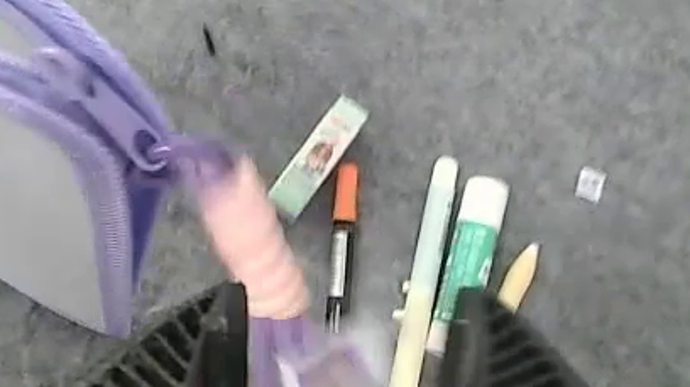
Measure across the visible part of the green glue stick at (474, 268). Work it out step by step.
Physical span ≈ 1.9 cm
Endpoints: (447, 262), (490, 272)
Apparent span = sqrt((490 - 447)^2 + (272 - 262)^2) = 44 px
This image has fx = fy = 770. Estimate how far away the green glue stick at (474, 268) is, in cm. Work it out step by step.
Distance = focal length * physical span / apparent span = 770 * 1.9 / 44 = 33.2 cm
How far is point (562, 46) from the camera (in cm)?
38.9
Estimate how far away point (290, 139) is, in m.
0.362
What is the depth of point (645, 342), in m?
0.354
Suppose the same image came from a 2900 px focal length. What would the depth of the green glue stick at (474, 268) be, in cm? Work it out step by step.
Distance = focal length * physical span / apparent span = 2900 * 1.9 / 44 = 125.2 cm
